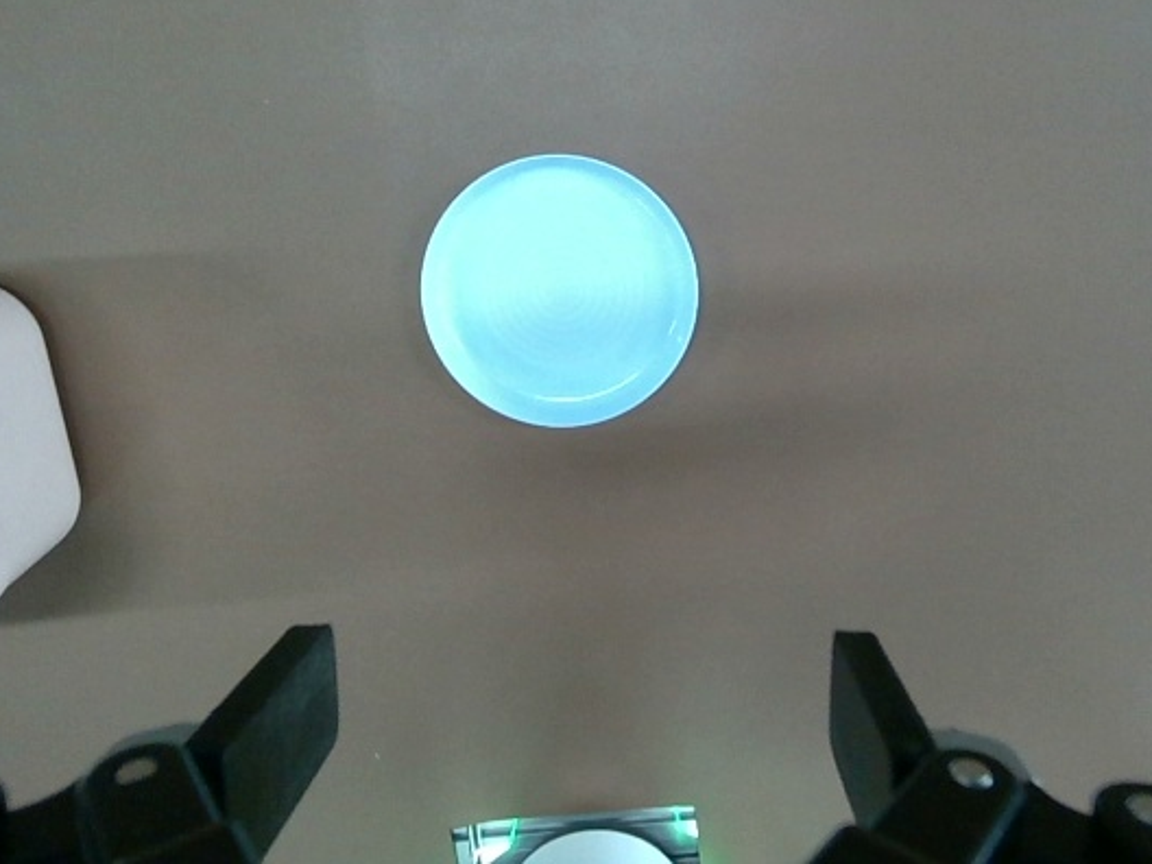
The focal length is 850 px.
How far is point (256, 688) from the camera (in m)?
0.12
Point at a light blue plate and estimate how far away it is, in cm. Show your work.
Location: (559, 273)
Edge pixels: (422, 291), (697, 291)
Apparent span = 697 - 422 = 275 px
True span ≈ 18.4 cm
Depth = focal length · true span / apparent span = 850 · 18.4 / 275 = 56.9 cm
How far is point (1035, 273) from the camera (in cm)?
59.1
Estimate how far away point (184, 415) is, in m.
0.59
